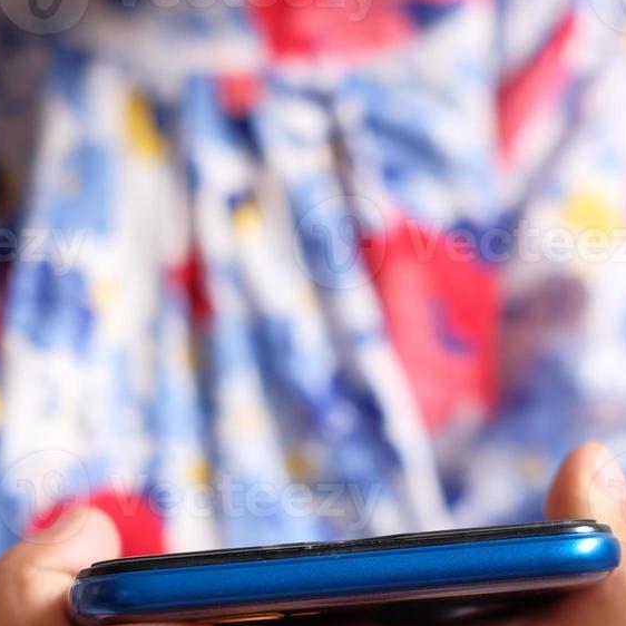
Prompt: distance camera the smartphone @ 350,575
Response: Relative to the camera, the smartphone @ 350,575 sits at a depth of 26.9 centimeters.

